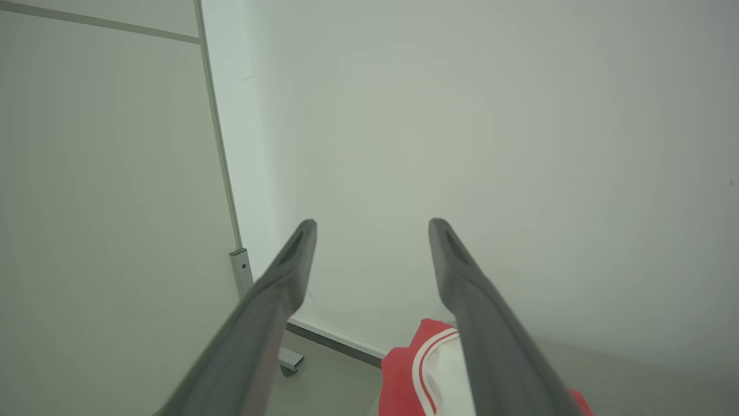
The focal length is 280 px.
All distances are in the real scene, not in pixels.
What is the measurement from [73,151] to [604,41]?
90.2cm

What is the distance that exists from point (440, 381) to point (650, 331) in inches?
18.97

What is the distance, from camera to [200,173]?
2.202ft

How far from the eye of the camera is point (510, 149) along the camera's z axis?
1.715 feet

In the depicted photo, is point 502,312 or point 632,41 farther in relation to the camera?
point 632,41

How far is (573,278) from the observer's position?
1.709ft

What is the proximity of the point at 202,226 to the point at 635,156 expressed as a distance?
898mm

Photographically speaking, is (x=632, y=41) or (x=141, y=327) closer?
(x=632, y=41)

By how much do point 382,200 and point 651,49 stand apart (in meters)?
0.519

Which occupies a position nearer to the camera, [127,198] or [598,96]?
[598,96]

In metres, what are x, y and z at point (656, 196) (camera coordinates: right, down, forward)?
(0.469, -0.039, 0.439)

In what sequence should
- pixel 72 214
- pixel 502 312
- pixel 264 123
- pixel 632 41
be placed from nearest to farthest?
pixel 502 312 → pixel 632 41 → pixel 72 214 → pixel 264 123

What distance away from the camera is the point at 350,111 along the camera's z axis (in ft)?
2.075

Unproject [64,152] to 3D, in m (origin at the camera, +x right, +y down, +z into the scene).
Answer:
(-0.533, -0.117, 0.454)

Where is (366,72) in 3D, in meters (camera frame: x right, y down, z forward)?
(-0.010, -0.313, 0.590)

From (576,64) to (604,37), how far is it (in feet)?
0.161

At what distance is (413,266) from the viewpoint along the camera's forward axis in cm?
66.5

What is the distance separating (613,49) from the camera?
0.408 meters

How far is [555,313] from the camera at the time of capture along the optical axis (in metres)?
0.547

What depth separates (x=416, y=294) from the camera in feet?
2.223

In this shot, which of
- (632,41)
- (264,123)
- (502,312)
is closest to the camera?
(502,312)

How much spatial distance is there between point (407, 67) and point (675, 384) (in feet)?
2.167

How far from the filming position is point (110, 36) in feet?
1.579
